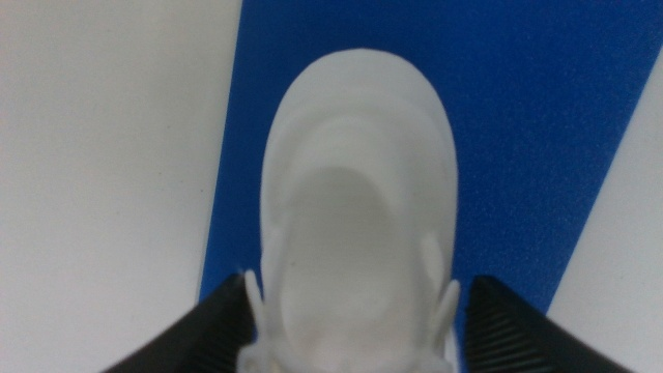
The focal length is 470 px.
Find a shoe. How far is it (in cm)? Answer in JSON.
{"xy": [356, 207], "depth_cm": 13.8}
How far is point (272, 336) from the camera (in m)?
0.14
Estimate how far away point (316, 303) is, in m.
0.14
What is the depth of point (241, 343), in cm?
10.7
